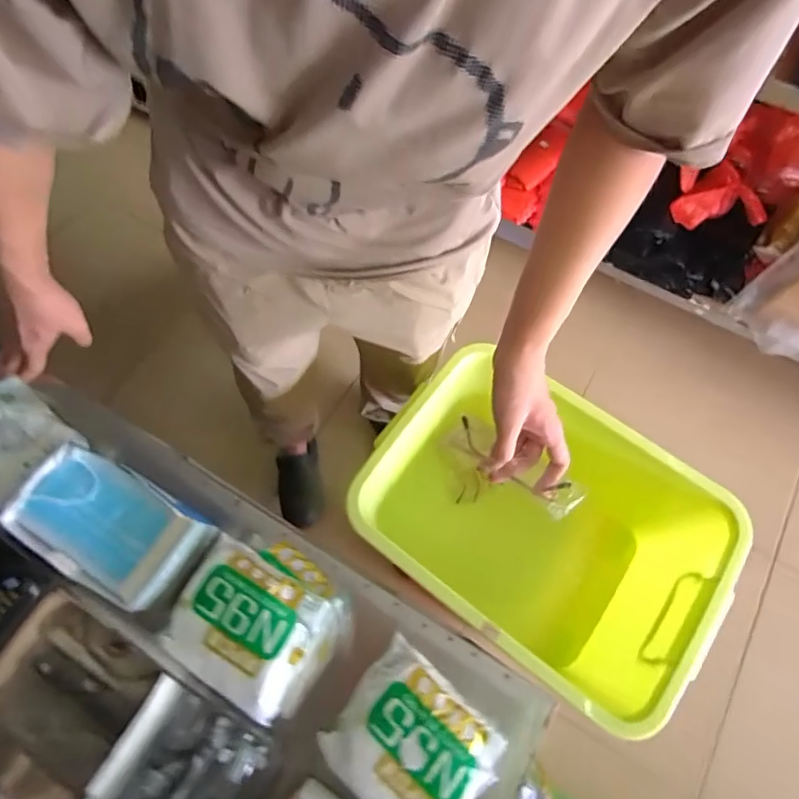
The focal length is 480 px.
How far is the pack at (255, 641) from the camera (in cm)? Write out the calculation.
Edge pixels: (304, 556), (209, 688)
Actual span ≈ 16.5 cm
Apparent span = √((304 − 209)² + (688 − 556)²) = 163 px
Depth = focal length × actual span ÷ apparent span = 480 × 16.5 ÷ 163 = 48.6 cm
